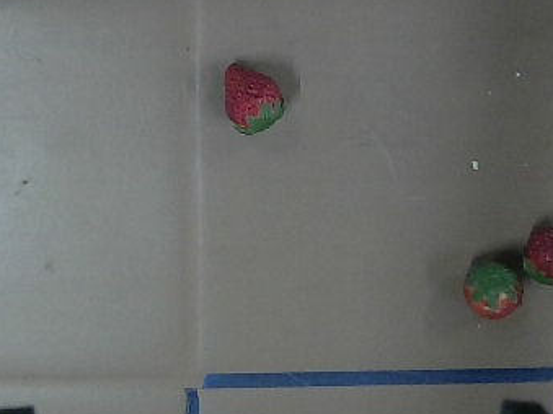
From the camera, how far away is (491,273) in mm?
440

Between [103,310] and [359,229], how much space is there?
157mm

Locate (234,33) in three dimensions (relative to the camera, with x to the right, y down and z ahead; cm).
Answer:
(-2.2, -9.2, 39.7)

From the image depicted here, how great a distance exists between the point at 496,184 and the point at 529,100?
0.051 metres

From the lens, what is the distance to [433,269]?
458 mm

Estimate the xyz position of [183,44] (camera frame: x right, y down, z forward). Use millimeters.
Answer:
(-49, -86, 396)

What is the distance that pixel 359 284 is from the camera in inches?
17.98

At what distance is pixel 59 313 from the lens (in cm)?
44.4

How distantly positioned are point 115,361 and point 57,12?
0.688ft

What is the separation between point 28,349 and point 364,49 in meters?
0.263

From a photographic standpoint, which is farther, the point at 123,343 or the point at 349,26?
the point at 123,343

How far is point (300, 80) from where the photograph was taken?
41.0 cm

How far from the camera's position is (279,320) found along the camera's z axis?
0.460 m

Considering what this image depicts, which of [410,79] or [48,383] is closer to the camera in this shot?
[410,79]

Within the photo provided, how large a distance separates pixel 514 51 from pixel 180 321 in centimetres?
24.3

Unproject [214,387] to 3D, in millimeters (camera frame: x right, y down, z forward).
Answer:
(-38, 110, 472)

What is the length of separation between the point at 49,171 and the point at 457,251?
0.785 ft

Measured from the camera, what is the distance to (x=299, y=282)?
452mm

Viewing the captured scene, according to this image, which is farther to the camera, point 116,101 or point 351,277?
point 351,277

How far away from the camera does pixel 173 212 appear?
1.407 ft

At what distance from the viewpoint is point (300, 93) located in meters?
0.412
